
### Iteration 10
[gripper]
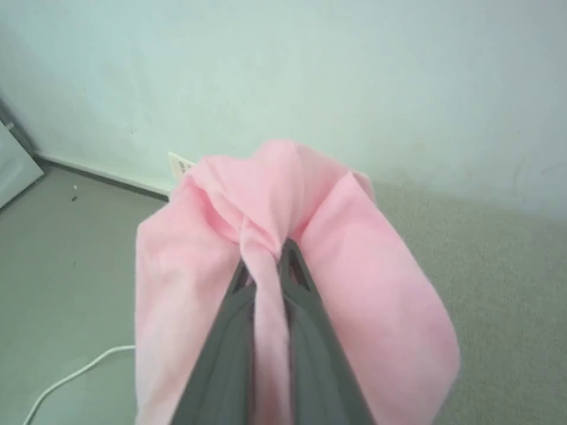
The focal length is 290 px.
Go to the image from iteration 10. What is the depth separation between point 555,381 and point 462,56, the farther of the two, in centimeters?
13.8 cm


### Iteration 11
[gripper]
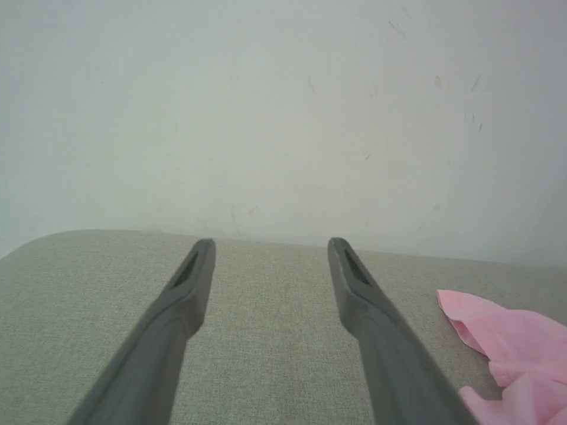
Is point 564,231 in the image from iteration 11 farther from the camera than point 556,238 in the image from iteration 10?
yes


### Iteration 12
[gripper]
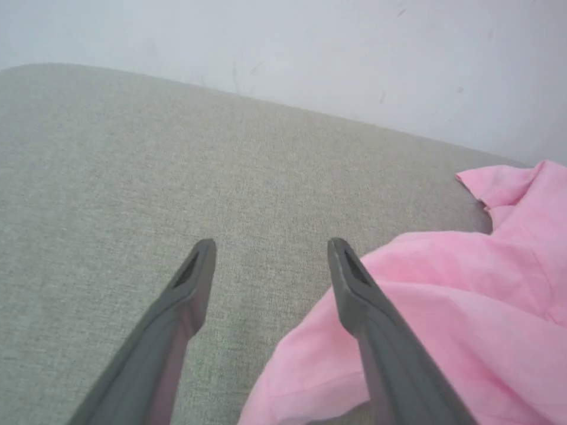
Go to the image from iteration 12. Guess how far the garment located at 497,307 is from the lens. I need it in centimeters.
15.6 cm

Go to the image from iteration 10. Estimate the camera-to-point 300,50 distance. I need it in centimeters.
44.6 cm

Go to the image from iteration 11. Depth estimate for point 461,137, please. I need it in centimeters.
49.6 cm

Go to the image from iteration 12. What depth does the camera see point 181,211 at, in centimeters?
20.6 cm

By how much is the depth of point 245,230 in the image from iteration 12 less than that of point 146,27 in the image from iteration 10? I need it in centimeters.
35.2 cm

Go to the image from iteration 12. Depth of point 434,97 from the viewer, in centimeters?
51.1 cm

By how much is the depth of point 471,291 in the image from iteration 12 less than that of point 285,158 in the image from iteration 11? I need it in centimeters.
36.2 cm

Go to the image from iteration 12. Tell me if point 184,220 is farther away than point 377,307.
yes

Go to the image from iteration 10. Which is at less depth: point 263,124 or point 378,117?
point 378,117

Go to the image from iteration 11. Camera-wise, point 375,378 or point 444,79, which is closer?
point 375,378

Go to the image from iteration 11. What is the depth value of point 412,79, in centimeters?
45.7 cm

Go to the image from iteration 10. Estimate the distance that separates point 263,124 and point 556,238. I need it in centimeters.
49.9 cm

